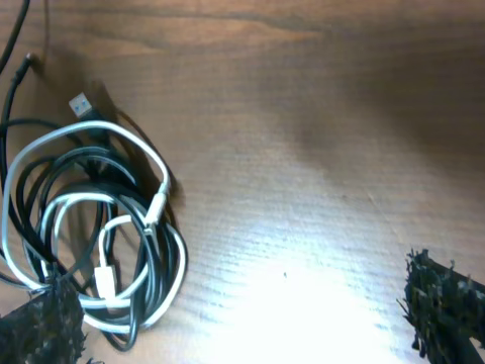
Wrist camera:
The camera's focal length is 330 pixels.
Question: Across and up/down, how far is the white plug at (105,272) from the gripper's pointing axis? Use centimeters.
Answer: Aligning the claw with the white plug at (105,272) in gripper coordinates takes 9.0 cm left and 8.4 cm down.

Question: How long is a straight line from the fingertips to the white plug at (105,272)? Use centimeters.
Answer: From the end effector fingertips to the white plug at (105,272) it is 16.5 cm.

